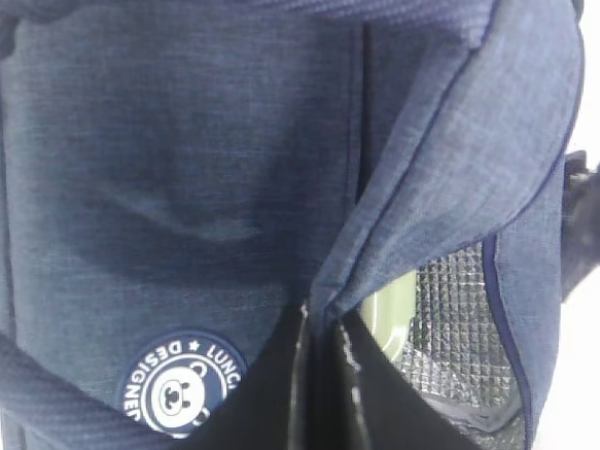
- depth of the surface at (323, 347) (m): 0.104
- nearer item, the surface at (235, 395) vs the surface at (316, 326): surface at (235, 395)
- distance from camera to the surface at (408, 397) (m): 0.080
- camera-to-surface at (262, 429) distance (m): 0.070
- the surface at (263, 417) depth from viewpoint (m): 0.074
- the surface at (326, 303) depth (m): 0.105
